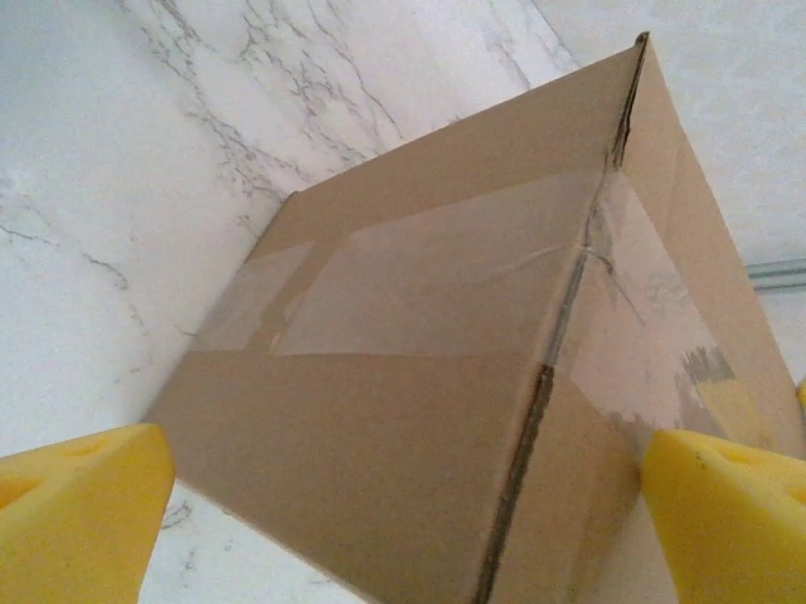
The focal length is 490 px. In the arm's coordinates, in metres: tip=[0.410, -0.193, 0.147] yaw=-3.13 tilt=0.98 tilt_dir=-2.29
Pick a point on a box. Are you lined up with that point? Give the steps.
Box: pixel (423, 390)
Spot straight below the gripper: (406, 453)
Error right in the picture ≈ 0.000 m
Error up in the picture ≈ 0.012 m
Picture right, in the arm's axes = (cos(yaw), sin(yaw)) = (cos(-3.13), sin(-3.13)) = (-1.000, -0.012)
Picture up, in the arm's axes = (-sin(yaw), cos(yaw)) = (0.012, -1.000)
Move = error right * picture right + error up * picture up = 0.000 * (-1.000, -0.012) + 0.012 * (0.012, -1.000) = (0.000, -0.012) m
Goal = tip + move = (0.410, -0.193) + (0.000, -0.012) = (0.410, -0.205) m
Length of the move = sqrt(0.000^2 + (-0.012)^2) = 0.012 m
Lined up (within 0.02 m)? 0.012 < 0.02, so yes
